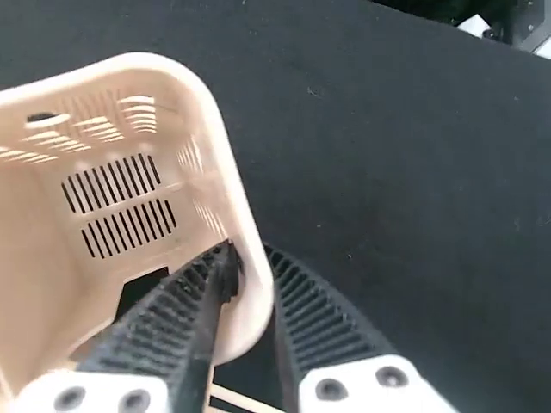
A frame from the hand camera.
How far back from the lens is the spot at pixel (x=323, y=396)? No need to be exact.
8 cm
how far the spot at pixel (x=318, y=366) from the spot at pixel (x=445, y=44)
No need to be exact.
31 cm
Distance of the spot at pixel (x=445, y=44) from the lens? No need to be exact.
32 cm
So how far away from us is the spot at pixel (x=270, y=283) in this picture? No need to be exact.
11 cm
